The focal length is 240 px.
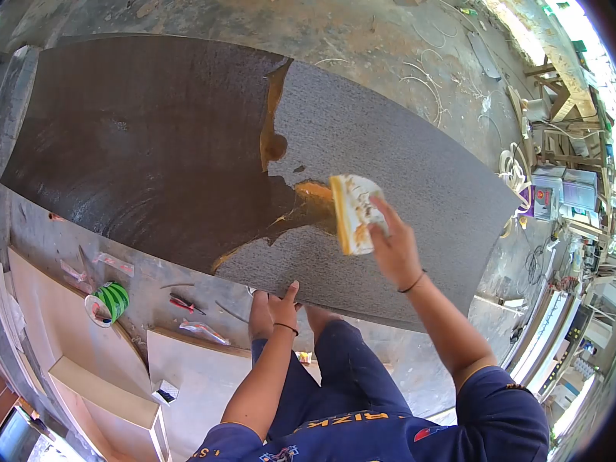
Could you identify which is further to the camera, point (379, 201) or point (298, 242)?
point (298, 242)

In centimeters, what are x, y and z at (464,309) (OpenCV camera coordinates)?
(57.9, 28.5, 70.1)

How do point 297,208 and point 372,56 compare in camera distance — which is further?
point 372,56

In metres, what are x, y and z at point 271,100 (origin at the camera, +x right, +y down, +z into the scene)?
(-0.072, -0.273, 0.439)

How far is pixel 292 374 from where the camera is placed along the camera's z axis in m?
0.54

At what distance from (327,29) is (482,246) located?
1.18 metres

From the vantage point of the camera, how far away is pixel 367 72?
0.96 meters

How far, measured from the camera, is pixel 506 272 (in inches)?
57.45

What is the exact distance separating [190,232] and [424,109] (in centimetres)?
125.1

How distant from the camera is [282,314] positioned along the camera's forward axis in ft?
1.63

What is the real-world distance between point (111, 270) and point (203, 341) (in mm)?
618

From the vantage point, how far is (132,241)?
443mm

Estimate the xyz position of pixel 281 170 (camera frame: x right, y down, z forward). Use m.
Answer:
(-0.056, -0.129, 0.499)

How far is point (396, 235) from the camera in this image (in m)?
0.34

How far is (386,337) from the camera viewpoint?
4.236 feet

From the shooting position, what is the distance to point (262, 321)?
72.3 centimetres

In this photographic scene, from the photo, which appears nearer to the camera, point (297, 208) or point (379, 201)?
point (379, 201)

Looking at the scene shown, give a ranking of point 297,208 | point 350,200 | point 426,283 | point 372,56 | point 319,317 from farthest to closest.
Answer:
point 372,56
point 319,317
point 297,208
point 350,200
point 426,283

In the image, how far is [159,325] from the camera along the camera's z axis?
1.01 metres

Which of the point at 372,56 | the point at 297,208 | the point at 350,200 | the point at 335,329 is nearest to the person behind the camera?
the point at 350,200

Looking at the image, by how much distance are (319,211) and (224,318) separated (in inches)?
33.61

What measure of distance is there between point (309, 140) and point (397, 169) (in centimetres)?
21.9

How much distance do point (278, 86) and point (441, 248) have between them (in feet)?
2.00
